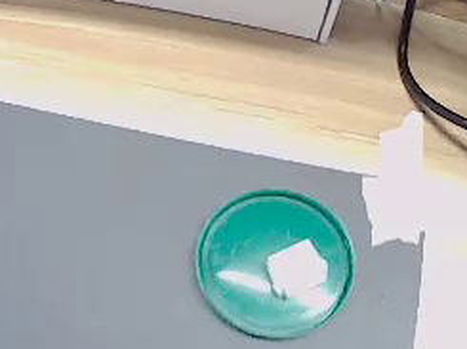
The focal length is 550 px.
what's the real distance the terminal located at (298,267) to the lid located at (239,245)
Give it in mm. It's about 35 millimeters.
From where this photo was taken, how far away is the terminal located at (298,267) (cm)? I'd estimate 28.9 centimeters.
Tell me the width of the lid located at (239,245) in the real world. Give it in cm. Just about 8.6 centimeters.
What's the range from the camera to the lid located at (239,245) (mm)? Somewhere near 293 millimeters.
